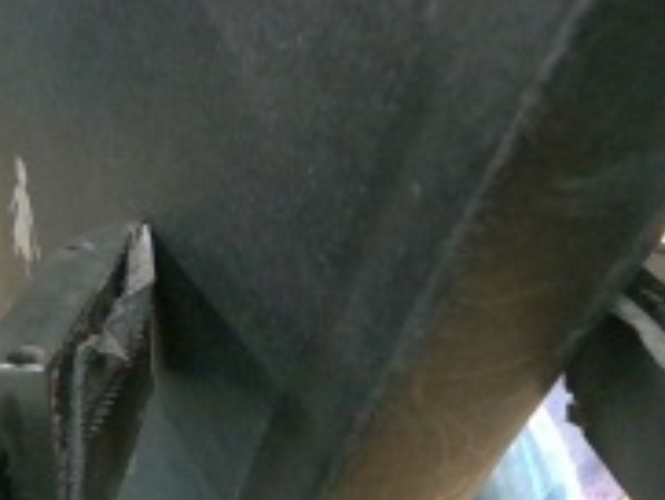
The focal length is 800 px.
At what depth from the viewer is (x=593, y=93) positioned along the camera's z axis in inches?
2.05

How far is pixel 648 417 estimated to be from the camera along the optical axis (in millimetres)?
78

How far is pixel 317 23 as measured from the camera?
64mm

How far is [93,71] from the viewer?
0.323 feet

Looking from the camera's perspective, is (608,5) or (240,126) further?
(240,126)

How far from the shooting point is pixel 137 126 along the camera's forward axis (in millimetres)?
93

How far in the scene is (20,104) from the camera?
0.127 m

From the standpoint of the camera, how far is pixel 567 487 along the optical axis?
0.213m

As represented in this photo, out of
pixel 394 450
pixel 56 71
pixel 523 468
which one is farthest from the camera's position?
pixel 523 468

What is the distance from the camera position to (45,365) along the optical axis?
0.062 metres

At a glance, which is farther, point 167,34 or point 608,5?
point 167,34

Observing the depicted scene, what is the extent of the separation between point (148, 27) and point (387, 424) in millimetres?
49

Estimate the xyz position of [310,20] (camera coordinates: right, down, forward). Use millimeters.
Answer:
(-2, -19, 65)

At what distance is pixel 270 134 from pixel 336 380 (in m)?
0.023

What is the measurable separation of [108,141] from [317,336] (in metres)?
0.044

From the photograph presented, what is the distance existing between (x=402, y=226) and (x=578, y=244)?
1.4 centimetres

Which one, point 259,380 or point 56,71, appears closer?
point 259,380

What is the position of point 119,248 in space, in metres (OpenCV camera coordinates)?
(-0.023, 0.000, 0.086)

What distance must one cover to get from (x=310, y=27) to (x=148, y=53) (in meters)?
0.029

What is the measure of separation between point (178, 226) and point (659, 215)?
5.0cm

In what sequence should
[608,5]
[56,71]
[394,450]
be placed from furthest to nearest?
[56,71], [394,450], [608,5]

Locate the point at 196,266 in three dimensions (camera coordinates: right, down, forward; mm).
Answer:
(-15, 2, 87)

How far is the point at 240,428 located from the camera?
8.4cm
